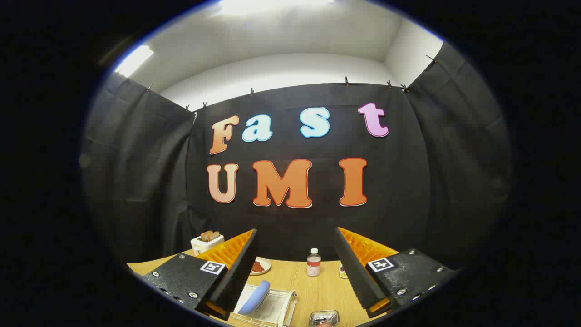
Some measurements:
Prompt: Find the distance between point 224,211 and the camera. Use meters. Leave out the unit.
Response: 0.823

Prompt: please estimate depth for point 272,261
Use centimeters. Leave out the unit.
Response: 64.1

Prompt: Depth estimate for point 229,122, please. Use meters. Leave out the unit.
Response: 0.940

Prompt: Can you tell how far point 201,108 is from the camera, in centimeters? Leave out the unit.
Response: 105.5

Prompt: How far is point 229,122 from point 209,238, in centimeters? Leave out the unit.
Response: 86.1

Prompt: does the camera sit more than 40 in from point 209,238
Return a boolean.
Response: false

